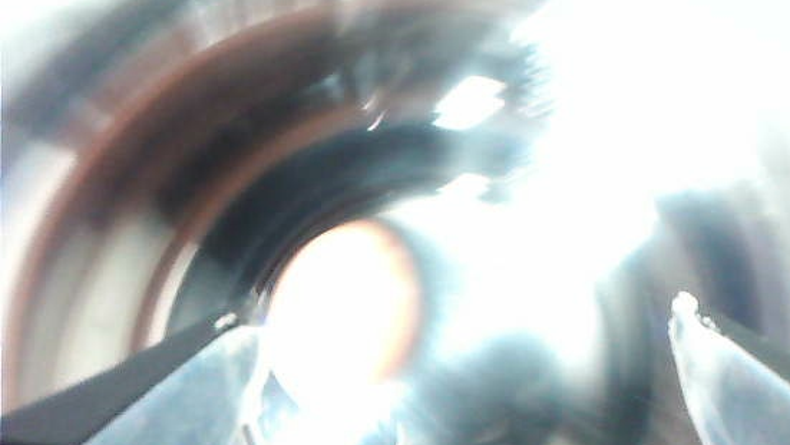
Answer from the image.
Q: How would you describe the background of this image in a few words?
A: Blurred, curved bands with bright glare
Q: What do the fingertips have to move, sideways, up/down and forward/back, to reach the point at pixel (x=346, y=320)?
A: 4.9 centimetres left, 7.0 centimetres down and 10.5 centimetres forward, relative to the hand.
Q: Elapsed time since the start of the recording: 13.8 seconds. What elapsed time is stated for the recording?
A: The stated elapsed time is 13.8 seconds.
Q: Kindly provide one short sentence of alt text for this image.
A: Two gripper fingers appear before a heavily blurred, overexposed scene of curving streaks.
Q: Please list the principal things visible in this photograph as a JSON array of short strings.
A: ["left gripper finger", "right gripper finger", "bright white rounded shape", "blurred curved bands of brown, black and cream", "white glare"]
